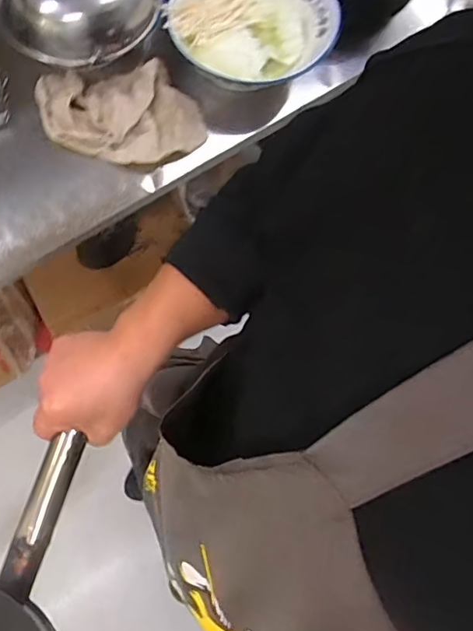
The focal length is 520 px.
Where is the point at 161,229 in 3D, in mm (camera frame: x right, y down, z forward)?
(-188, -187, 1117)

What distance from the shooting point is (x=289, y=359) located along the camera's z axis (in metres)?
0.411

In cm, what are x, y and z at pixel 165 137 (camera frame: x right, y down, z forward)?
(-11.0, -23.8, 68.8)

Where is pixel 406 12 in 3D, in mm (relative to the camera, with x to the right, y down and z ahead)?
(215, -432, 816)

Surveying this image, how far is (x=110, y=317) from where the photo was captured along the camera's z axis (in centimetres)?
105.1

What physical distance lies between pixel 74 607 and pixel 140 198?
4.390ft

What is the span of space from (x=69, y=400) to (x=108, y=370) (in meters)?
0.041

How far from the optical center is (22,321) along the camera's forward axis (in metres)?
1.088

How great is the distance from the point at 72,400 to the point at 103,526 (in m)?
1.650

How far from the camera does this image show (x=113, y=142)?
26.38 inches

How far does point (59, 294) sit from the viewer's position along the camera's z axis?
0.999 m

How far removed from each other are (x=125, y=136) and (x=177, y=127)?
0.233ft

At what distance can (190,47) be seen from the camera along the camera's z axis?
0.686 meters

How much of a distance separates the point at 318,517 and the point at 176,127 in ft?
1.909

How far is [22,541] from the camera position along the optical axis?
0.417 m

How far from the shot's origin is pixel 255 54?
0.722 metres

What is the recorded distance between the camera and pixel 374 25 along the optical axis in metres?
0.828
